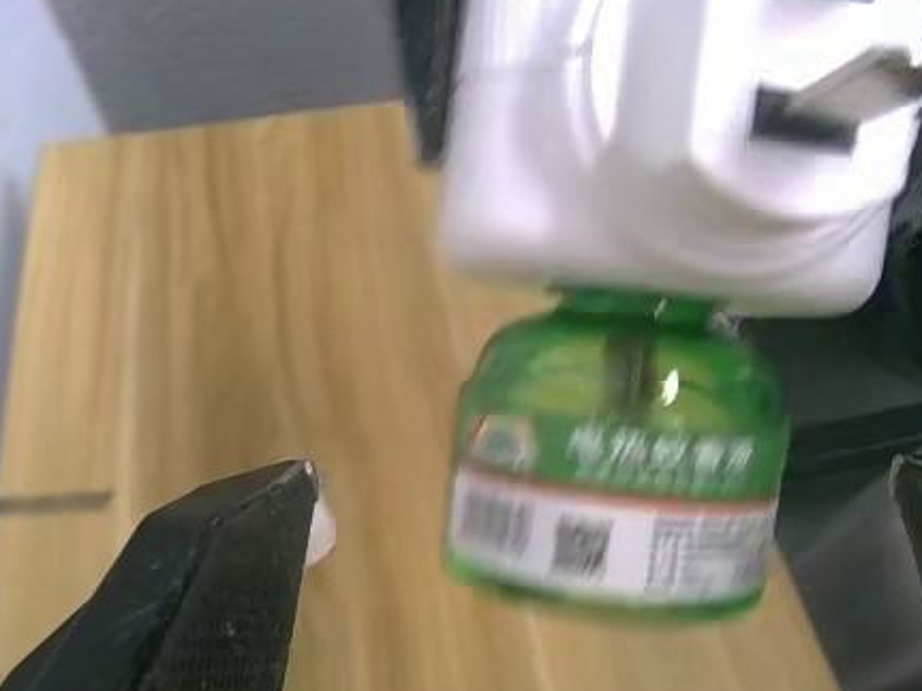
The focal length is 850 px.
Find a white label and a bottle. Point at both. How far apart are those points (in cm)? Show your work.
White label: at (619, 535), depth ≈ 9.0 cm
Bottle: at (623, 463), depth ≈ 9.0 cm
Offset in the image plane ≈ 0.8 cm
Depth offset = 9.0 - 9.0 = 0.0 cm
Straight-line distance = √(offset in the image plane² + depth offset²) = √(0.8² + 0.0²) = 0.8 cm
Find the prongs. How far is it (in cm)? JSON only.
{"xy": [858, 90], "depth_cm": 7.0}
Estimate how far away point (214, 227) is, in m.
0.374
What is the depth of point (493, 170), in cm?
9.2
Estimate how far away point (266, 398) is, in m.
0.324
